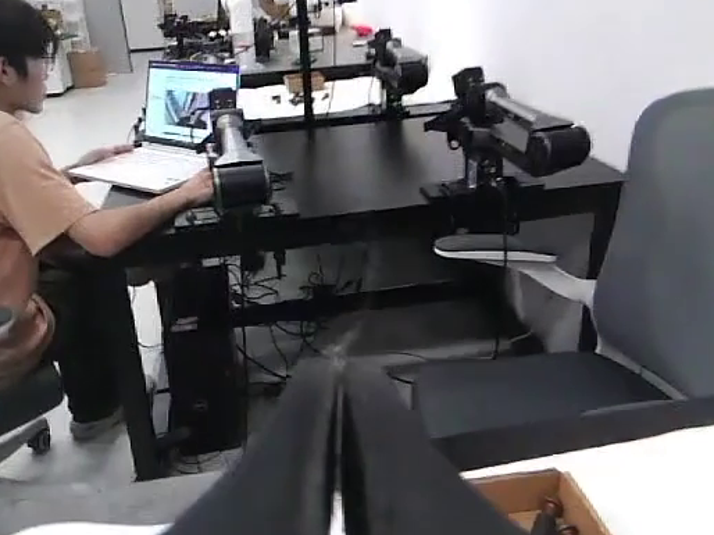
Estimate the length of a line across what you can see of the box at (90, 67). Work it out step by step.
Real size ≈ 30.3 cm
Edge pixels: (71, 72), (103, 65)
Size in the image = √((103 − 71)² + (72 − 65)²) = 33 px
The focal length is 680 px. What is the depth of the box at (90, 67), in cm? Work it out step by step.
Distance = focal length × real size ÷ size in the image = 680 × 30.3 ÷ 33 = 624.4 cm
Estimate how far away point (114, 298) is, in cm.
145.3
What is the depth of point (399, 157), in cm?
177.9
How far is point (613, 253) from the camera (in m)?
1.336
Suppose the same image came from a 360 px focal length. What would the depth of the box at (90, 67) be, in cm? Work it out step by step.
Distance = focal length × real size ÷ size in the image = 360 × 30.3 ÷ 33 = 330.5 cm
